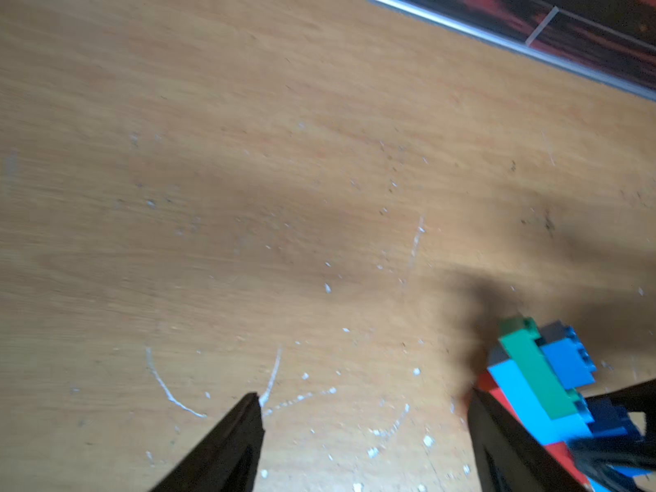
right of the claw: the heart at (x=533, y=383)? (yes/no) yes
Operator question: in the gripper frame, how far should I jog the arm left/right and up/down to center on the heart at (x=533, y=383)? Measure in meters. 0.121 meters right, then 0.077 meters down
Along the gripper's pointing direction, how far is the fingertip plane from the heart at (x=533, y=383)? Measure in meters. 0.070 meters
